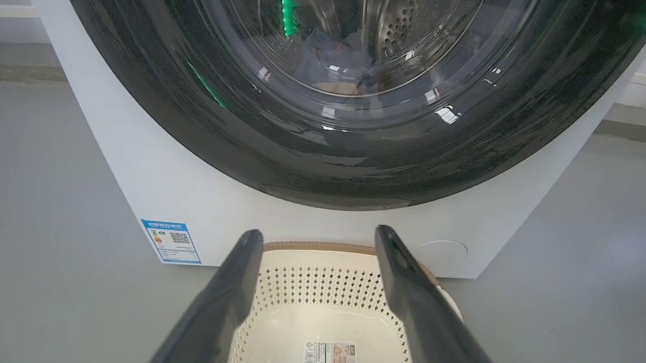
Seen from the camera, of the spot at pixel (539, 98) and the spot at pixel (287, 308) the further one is the spot at pixel (287, 308).
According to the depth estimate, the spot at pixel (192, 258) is 49 cm from the camera.
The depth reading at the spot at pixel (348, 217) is 41 cm.
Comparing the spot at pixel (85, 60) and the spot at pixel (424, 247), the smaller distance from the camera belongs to the spot at pixel (85, 60).
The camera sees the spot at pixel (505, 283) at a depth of 54 cm.
